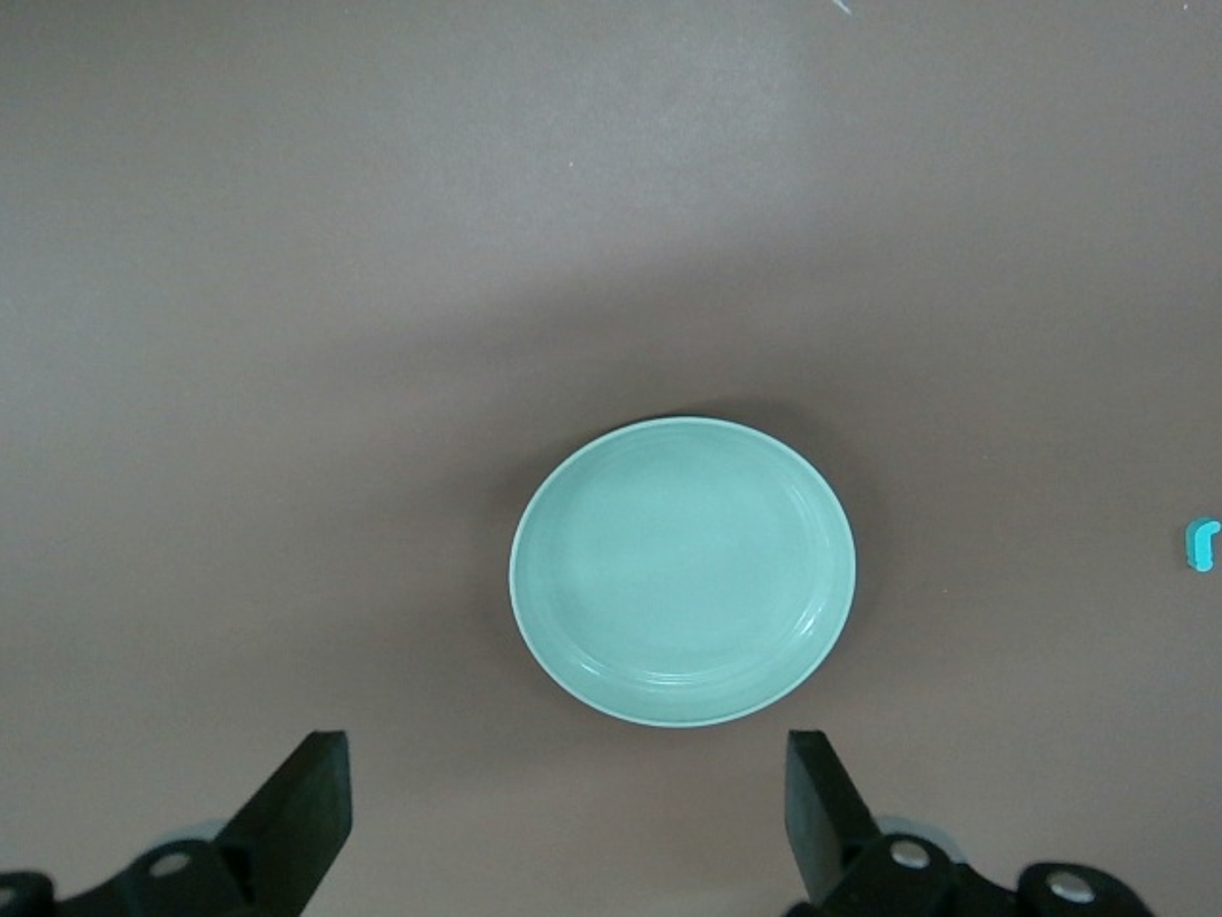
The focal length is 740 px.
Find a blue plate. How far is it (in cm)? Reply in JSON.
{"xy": [680, 562], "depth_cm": 44.2}
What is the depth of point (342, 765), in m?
0.147
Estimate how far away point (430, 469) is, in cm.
42.9
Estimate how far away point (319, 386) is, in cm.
41.3
